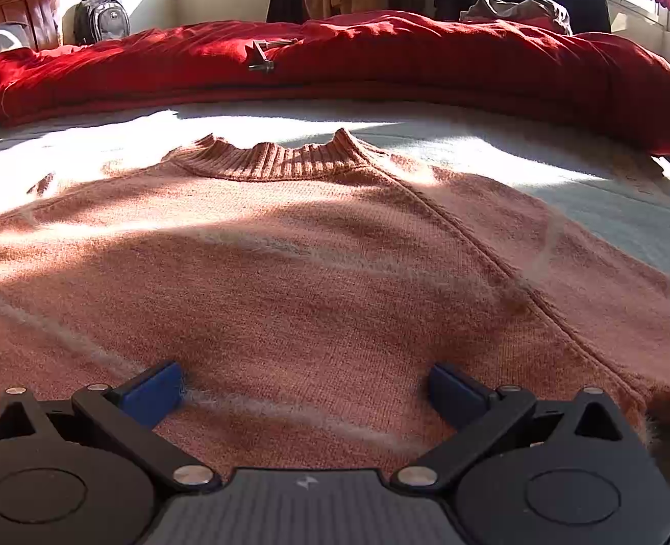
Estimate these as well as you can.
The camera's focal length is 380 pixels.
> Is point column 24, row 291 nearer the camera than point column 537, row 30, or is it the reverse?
point column 24, row 291
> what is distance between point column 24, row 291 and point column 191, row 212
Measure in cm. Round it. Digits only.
12
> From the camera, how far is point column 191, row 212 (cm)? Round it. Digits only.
23
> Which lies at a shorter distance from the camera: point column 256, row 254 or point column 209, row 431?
point column 209, row 431
